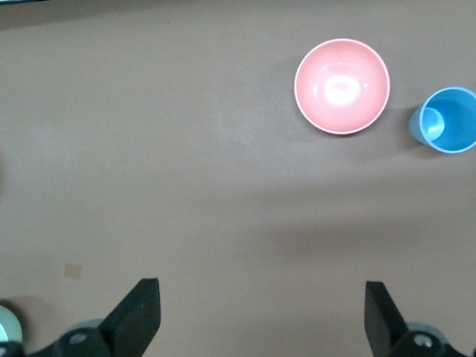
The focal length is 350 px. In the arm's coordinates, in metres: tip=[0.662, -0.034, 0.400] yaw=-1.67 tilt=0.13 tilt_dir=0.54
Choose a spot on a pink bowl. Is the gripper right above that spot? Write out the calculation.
Pink bowl: at (342, 86)
Going straight down, the gripper lands at: (299, 195)
Gap right in the image ~ 0.070 m
Gap up in the image ~ 0.170 m
Image right, in the arm's axes = (cos(yaw), sin(yaw)) = (cos(-1.67), sin(-1.67)) = (-0.099, -0.995)
Image up, in the arm's axes = (-sin(yaw), cos(yaw)) = (0.995, -0.099)
Move = gap right * image right + gap up * image up = 0.070 * (-0.099, -0.995) + 0.170 * (0.995, -0.099) = (0.162, -0.086) m
New position = tip + move = (0.662, -0.034) + (0.162, -0.086) = (0.824, -0.120) m
Length of the move = sqrt(0.162**2 + (-0.086)**2) = 0.183 m
Lined up (within 0.02 m)? 0.183 >= 0.02, so no
